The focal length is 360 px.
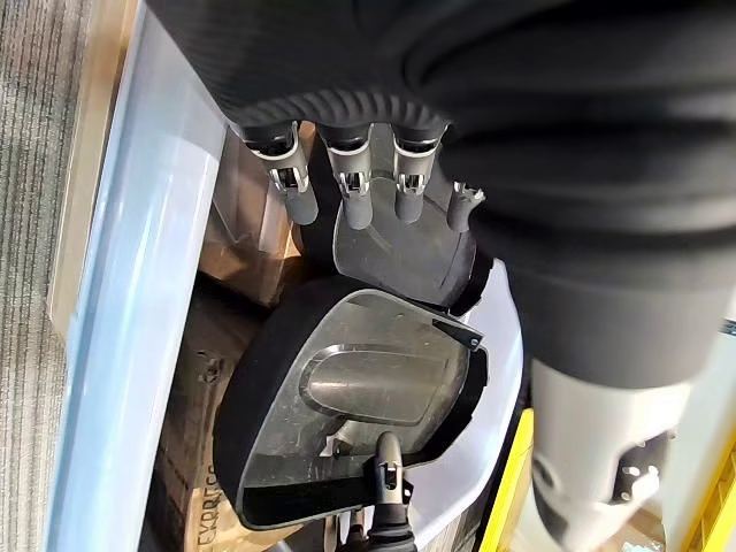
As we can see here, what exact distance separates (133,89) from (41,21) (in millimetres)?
580

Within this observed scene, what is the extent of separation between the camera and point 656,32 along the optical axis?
37 millimetres

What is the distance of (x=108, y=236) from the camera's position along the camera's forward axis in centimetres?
13.9

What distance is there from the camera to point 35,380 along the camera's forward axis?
58.7 centimetres

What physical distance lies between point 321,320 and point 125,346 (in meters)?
0.091

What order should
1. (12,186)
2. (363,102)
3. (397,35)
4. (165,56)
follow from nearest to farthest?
(397,35) → (363,102) → (165,56) → (12,186)

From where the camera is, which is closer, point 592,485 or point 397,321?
point 592,485

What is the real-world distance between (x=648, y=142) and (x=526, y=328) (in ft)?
0.110

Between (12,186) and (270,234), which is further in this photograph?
(12,186)

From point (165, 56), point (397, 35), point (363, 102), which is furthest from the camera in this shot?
point (165, 56)

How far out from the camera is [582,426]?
6.2cm

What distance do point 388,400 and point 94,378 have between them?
230 millimetres

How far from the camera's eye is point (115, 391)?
0.146 metres

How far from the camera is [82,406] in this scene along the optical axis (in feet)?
0.482

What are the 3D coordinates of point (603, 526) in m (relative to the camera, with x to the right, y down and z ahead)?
(0.044, 0.044, 0.069)

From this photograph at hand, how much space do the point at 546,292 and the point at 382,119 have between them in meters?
0.057

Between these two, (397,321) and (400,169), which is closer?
(400,169)

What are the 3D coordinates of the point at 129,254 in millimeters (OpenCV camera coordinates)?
(-95, -16, 140)

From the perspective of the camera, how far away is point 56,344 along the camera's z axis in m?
0.598

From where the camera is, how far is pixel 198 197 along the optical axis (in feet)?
0.479

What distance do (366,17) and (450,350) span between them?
0.349 metres

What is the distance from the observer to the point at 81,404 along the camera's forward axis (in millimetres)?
147

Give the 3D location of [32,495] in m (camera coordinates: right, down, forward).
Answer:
(-0.605, 0.350, 0.627)
